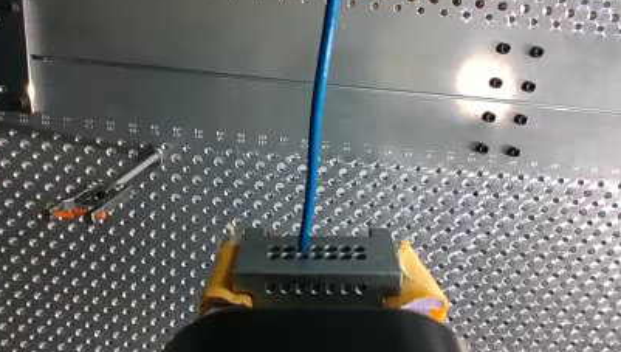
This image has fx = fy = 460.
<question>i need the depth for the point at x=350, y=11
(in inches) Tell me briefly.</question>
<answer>Somewhere near 16.1 inches.</answer>
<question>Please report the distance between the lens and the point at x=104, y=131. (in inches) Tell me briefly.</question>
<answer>I'd estimate 17.2 inches.</answer>
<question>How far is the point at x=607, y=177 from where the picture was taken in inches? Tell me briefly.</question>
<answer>The camera is 17.8 inches from the point at x=607, y=177.</answer>
